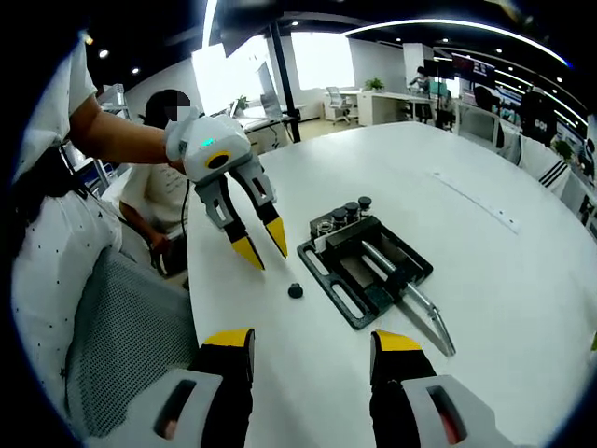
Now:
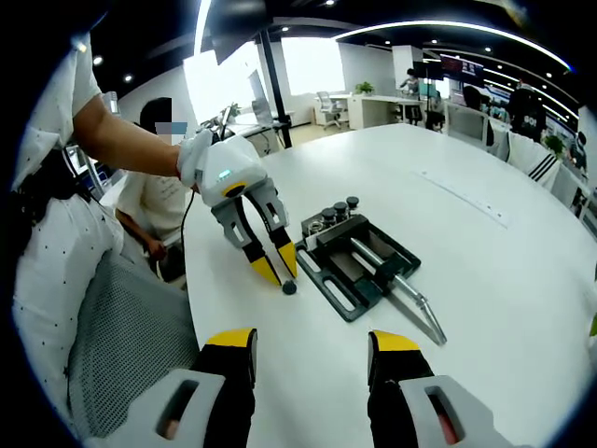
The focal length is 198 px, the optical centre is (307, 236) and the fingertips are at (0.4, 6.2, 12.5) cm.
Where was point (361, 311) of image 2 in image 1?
[370, 319]
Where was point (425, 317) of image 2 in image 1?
[436, 328]
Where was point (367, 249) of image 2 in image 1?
[378, 253]
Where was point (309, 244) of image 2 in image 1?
[317, 245]
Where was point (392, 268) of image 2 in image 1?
[404, 275]
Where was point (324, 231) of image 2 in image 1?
[333, 232]
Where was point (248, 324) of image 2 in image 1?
[247, 324]
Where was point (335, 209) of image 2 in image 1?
[346, 209]
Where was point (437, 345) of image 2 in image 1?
[445, 356]
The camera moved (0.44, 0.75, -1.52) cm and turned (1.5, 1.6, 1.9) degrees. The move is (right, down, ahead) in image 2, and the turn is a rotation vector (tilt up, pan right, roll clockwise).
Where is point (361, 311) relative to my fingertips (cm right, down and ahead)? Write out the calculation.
Same point in image 1: (370, 319)
Lens distortion: too large to triangulate
Estimated depth ≈ 21.6 cm
Right of the camera ≈ 6.4 cm
Down from the camera ≈ 8.8 cm
From the fingertips = (right, down, depth) − fingertips = (6.4, 8.8, 21.6) − (0.4, 6.2, 12.5) = (6.0, 2.6, 9.1) cm
Would the fingertips close on that exact spot? no
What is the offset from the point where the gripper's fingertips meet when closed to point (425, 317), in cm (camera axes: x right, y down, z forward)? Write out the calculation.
Same point in image 1: (436, 328)
Lens distortion: too large to triangulate
Estimated depth ≈ 17.8 cm
Right of the camera ≈ 13.1 cm
Down from the camera ≈ 9.0 cm
From the fingertips = (right, down, depth) − fingertips = (13.1, 9.0, 17.8) − (0.4, 6.2, 12.5) = (12.7, 2.8, 5.3) cm
Would the fingertips close on that exact spot? no
